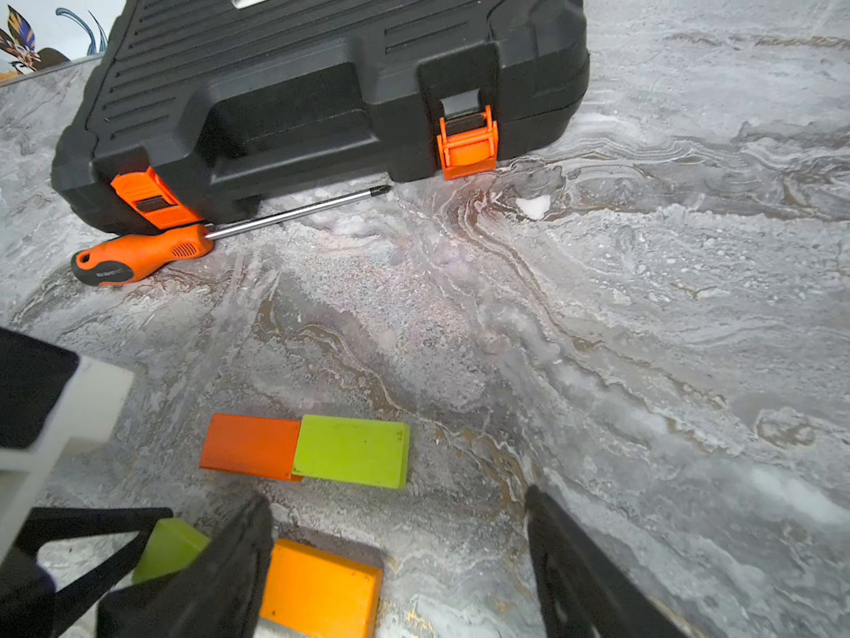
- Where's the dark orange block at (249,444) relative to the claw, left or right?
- Left.
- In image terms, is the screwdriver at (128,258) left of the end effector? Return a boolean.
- True
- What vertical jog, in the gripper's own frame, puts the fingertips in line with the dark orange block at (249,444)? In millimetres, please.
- 66 millimetres down.
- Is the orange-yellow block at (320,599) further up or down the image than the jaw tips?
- Down.
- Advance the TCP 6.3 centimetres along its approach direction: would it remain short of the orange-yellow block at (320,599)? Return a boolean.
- False
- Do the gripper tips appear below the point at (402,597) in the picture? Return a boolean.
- False.
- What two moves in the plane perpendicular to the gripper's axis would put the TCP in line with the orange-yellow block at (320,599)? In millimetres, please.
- 39 millimetres left and 99 millimetres down.
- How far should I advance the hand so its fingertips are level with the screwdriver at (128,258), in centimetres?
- 19.7 centimetres.
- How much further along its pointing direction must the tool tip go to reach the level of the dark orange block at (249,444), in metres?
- 0.087 metres.
